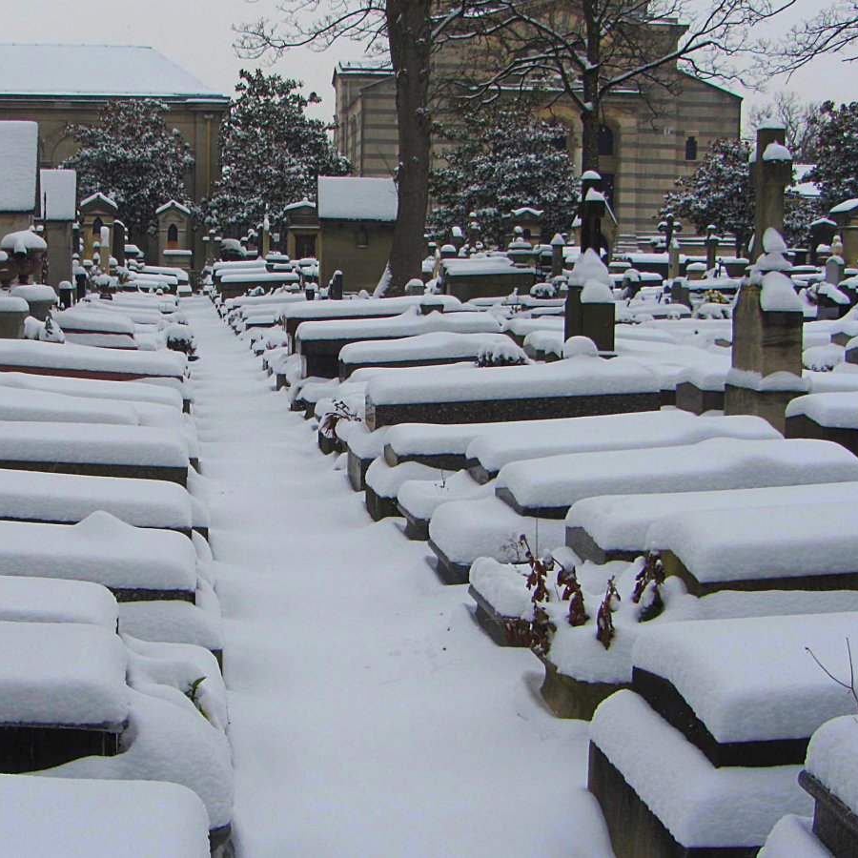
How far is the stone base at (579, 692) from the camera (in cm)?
484.8
